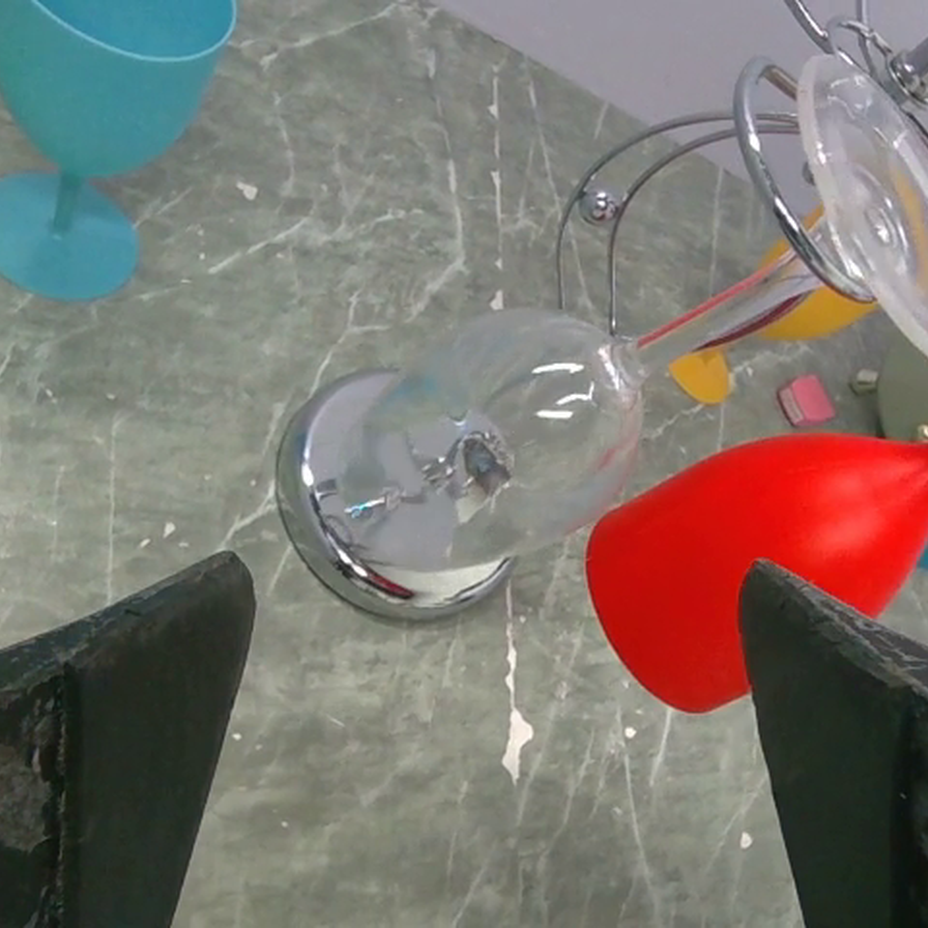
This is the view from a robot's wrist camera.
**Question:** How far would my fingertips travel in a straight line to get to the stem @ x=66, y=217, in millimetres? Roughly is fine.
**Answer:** 368 mm.

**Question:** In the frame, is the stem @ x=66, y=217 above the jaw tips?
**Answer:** Yes.

